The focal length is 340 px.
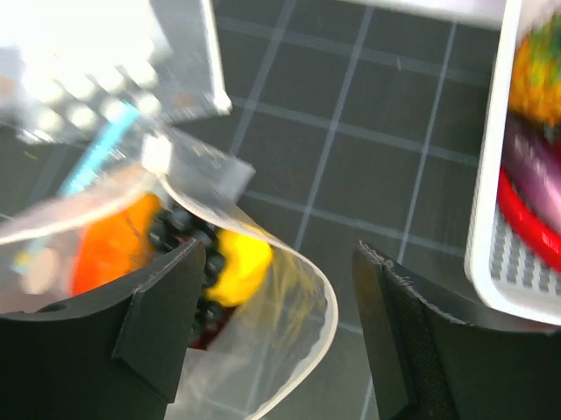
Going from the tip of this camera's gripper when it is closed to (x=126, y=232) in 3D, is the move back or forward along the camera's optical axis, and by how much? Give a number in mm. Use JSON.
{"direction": "forward", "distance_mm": 100}

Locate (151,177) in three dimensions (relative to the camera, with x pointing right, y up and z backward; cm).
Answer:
(-6.2, 1.5, -16.2)

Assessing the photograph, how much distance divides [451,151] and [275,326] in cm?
27.6

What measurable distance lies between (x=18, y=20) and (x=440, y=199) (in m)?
0.587

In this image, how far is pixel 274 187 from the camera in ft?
1.279

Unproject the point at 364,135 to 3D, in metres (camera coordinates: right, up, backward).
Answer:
(0.096, 0.087, -0.401)

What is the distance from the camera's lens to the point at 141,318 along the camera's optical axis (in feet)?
0.284

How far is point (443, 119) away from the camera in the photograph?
0.401 meters

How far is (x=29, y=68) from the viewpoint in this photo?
43.8cm

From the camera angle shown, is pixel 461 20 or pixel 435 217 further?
pixel 461 20

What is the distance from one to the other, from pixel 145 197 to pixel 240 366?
0.635 feet

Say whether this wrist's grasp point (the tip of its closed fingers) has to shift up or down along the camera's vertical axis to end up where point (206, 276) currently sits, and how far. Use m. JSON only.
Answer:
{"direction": "down", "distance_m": 0.031}

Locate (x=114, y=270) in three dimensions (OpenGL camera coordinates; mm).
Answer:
(-119, -44, -243)

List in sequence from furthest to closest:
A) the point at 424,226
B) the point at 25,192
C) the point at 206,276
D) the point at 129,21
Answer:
the point at 129,21 → the point at 25,192 → the point at 424,226 → the point at 206,276

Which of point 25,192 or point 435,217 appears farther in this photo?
point 25,192

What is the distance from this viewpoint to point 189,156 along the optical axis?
15.82 inches

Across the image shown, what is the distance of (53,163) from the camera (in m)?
0.411

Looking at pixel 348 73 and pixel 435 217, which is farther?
pixel 348 73

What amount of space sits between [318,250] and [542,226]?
22.2 centimetres

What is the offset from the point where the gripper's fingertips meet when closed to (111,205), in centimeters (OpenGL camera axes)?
(-7.3, 2.0, -0.3)

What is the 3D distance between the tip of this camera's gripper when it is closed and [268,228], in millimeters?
229

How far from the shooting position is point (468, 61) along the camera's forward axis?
41.9 cm

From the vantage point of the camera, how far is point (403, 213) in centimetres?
37.5

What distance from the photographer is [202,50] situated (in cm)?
43.5

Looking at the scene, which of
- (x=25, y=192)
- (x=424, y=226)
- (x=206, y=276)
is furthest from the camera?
(x=25, y=192)

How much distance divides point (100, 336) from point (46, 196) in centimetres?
41.5

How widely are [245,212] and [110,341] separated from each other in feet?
1.027
